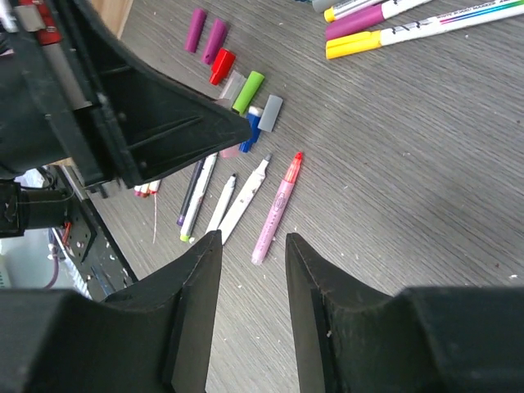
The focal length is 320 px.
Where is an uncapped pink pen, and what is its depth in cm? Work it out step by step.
Pixel: (277, 211)
Edge pixels: (255, 264), (300, 152)
Size in pixels = sqrt((300 - 255)**2 + (264 - 152)**2) = 121 px
Actual size ~ 10.7 cm
Depth = focal length * actual size / size in pixels = 320 * 10.7 / 121 = 28.3 cm
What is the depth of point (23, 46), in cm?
13.1
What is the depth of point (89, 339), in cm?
3.9
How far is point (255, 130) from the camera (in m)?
0.286
